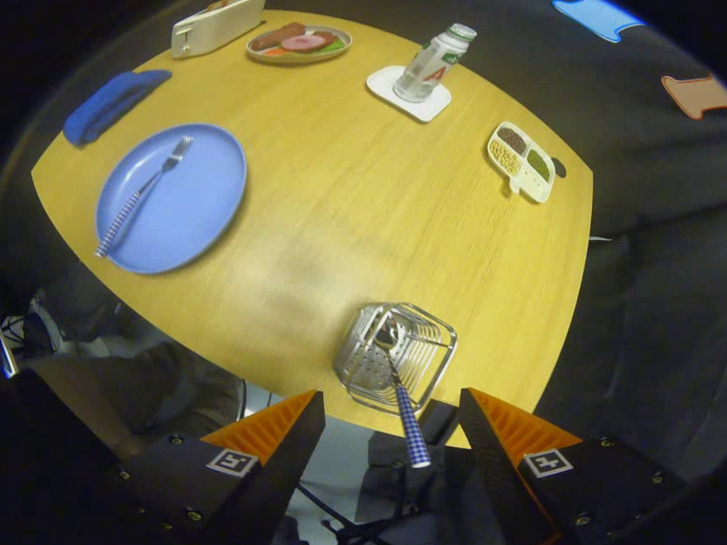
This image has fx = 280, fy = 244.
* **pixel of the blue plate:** (187, 208)
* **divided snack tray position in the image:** (522, 161)
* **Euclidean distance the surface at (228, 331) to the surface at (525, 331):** 0.41 m
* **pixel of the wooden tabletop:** (357, 208)
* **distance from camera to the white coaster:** 0.37 m
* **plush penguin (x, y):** No plush penguin visible
